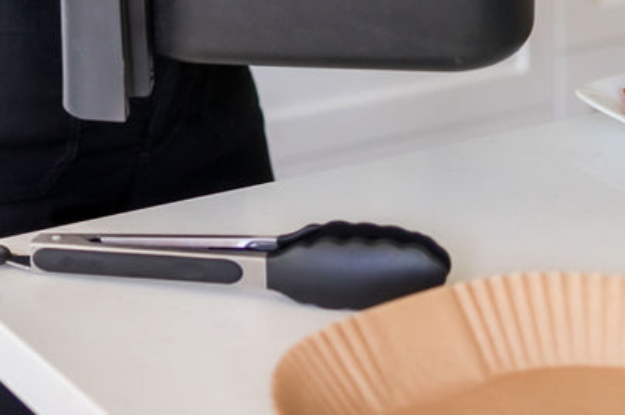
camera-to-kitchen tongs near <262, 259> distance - 1.28 m
